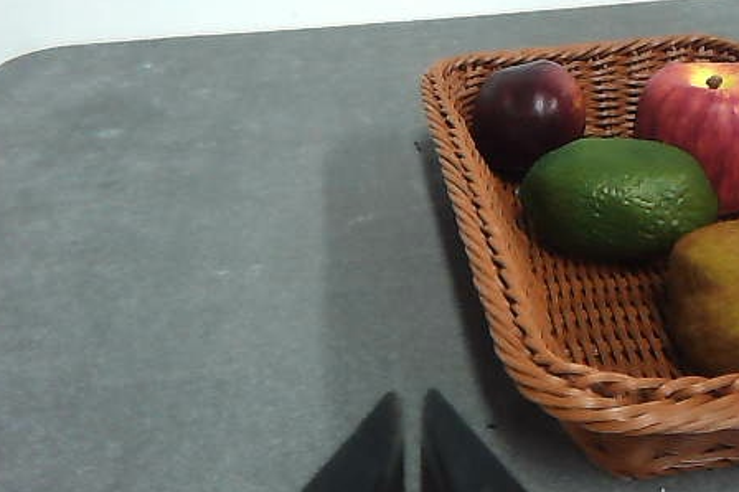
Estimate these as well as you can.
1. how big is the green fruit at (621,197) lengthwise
85 millimetres
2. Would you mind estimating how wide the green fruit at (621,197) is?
56 millimetres
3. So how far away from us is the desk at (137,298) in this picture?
355 millimetres
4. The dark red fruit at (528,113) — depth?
386 millimetres
